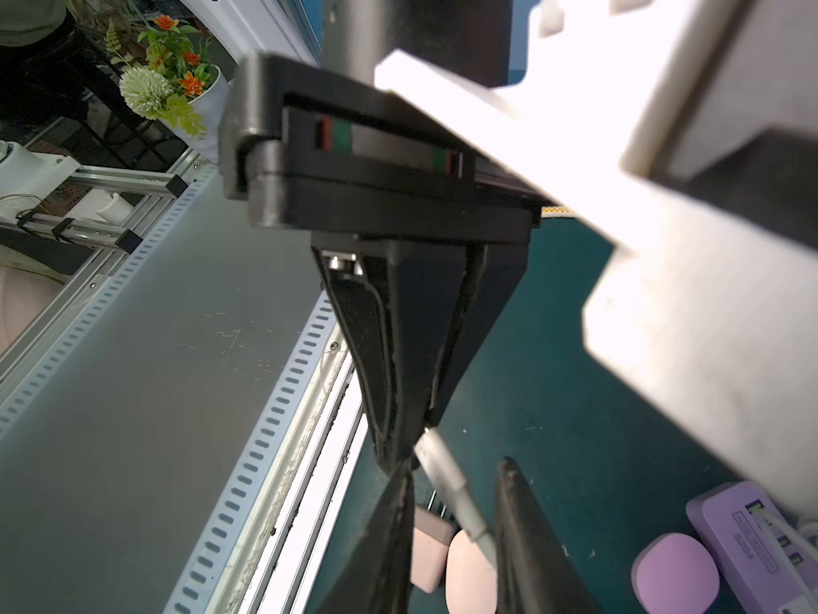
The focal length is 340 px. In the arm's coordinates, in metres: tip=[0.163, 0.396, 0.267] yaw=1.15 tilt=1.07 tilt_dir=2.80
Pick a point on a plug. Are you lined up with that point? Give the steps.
Plug: pixel (456, 494)
Spot straight below the gripper: (455, 488)
Gap right in the picture: about 0.000 m
Gap up in the picture: about -0.001 m
Picture right, in the arm's axes = (cos(yaw), sin(yaw)) = (cos(1.15), sin(1.15)) = (0.408, 0.913)
Picture up, in the arm's axes = (-sin(yaw), cos(yaw)) = (-0.913, 0.408)
Move = gap right * picture right + gap up * picture up = 0.000 * (0.408, 0.913) + (-0.001) * (-0.913, 0.408) = (0.001, 0.000) m
New position = tip + move = (0.163, 0.396) + (0.001, 0.000) = (0.164, 0.396) m
Length of the move = sqrt(0.001^2 + 0.000^2) = 0.001 m
Lined up (within 0.02 m)? 0.001 < 0.02, so yes
